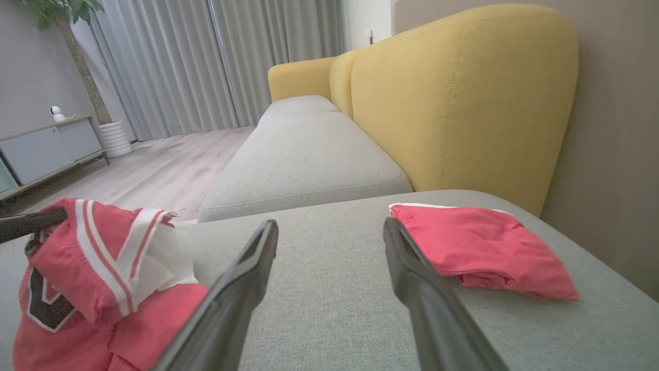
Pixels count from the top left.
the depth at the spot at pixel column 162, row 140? 349.3 cm
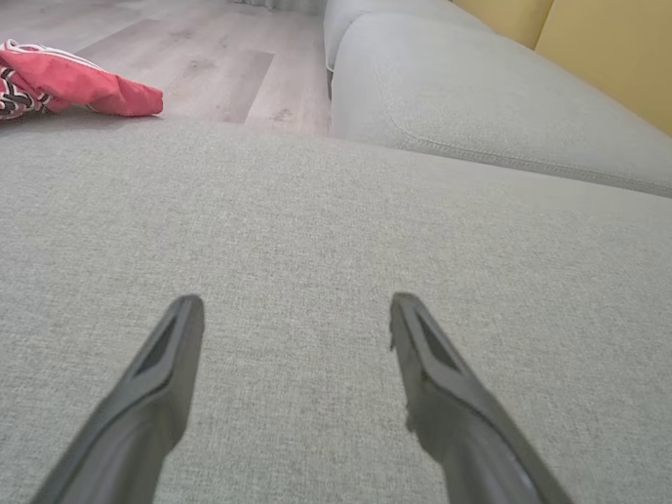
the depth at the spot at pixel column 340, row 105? 113.0 cm
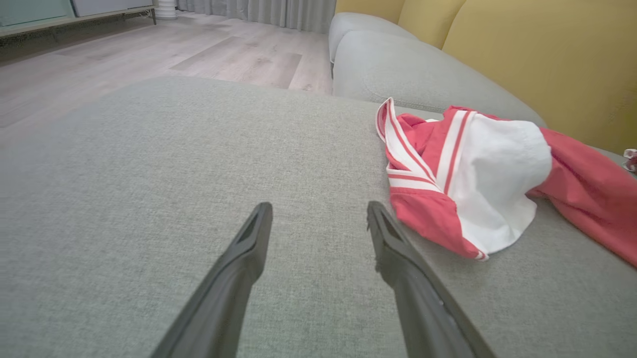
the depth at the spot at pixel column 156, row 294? 14.3 cm
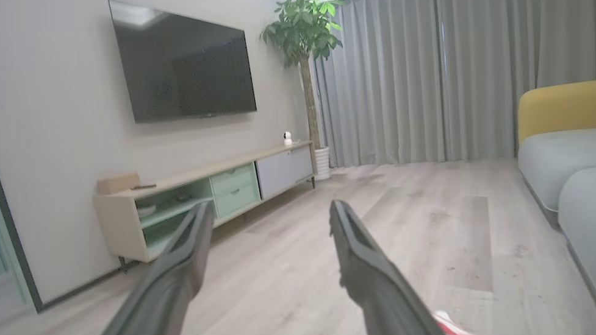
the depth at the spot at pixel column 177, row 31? 202.2 cm
